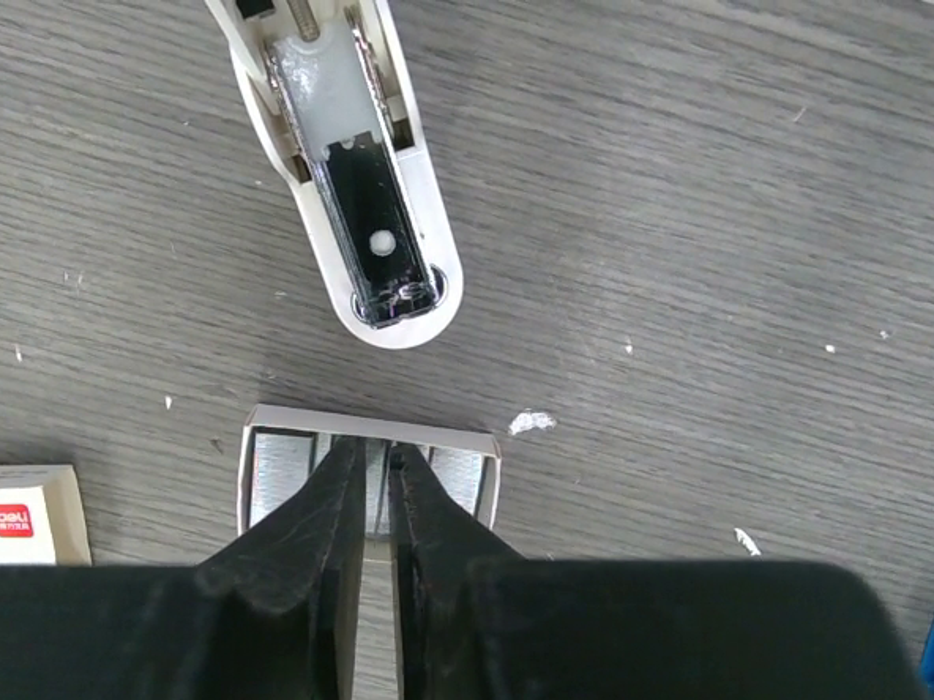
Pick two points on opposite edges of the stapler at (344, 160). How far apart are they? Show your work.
True size ~ 2.6 cm
Edge pixels: (287, 182), (422, 132)
Apparent size = sqrt((422 - 287)**2 + (182 - 132)**2) = 144 px
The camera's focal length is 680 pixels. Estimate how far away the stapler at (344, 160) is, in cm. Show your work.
Depth = focal length * true size / apparent size = 680 * 2.6 / 144 = 12.3 cm
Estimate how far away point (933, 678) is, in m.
0.176
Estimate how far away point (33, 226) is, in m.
0.143
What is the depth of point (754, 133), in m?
0.136
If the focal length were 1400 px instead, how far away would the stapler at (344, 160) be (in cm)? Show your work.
Depth = focal length * true size / apparent size = 1400 * 2.6 / 144 = 25.3 cm
